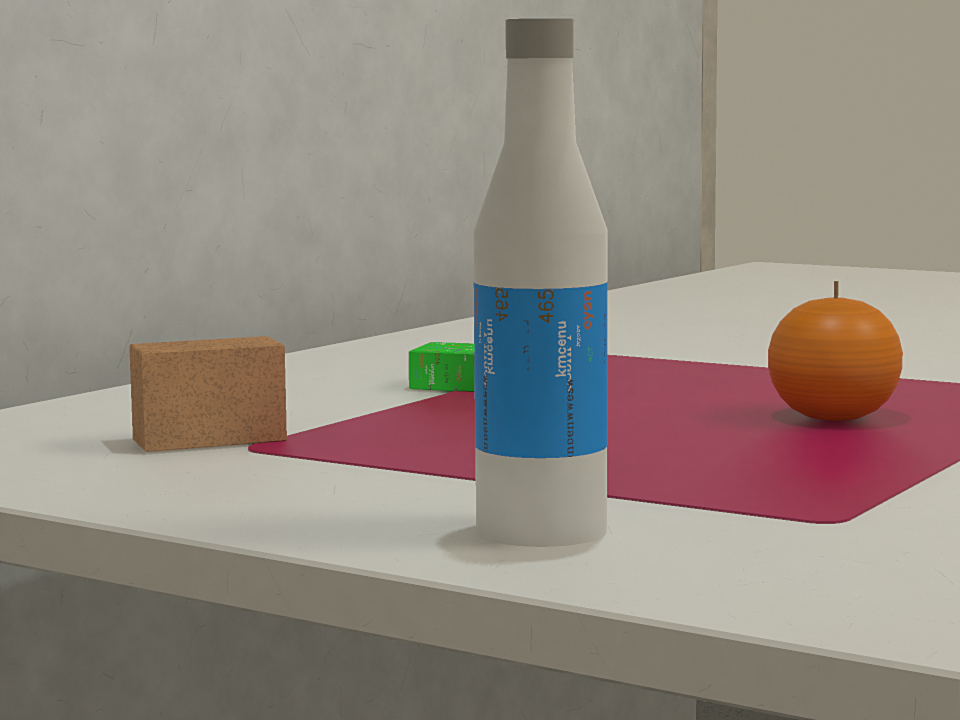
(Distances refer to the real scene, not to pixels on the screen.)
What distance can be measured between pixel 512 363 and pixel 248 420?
28.2cm

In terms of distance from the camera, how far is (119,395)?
125.2cm

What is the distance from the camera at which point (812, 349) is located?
109.8cm

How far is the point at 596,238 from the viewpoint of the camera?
83.4cm

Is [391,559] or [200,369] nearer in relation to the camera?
[391,559]

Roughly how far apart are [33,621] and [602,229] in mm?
667

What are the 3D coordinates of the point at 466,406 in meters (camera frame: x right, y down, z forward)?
(-0.008, 0.029, 1.191)

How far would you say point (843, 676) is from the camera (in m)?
0.686

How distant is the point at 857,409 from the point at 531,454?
0.335m

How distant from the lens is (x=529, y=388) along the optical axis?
0.833 m

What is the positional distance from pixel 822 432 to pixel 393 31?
68.6 centimetres

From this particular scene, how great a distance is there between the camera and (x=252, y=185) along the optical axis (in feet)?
4.916

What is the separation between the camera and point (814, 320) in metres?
1.105

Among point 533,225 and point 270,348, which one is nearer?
point 533,225

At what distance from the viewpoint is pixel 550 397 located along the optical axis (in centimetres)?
83.3

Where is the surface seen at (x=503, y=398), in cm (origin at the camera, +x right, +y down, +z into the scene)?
(1.0, 1.7, 83.8)

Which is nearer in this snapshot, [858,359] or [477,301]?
[477,301]
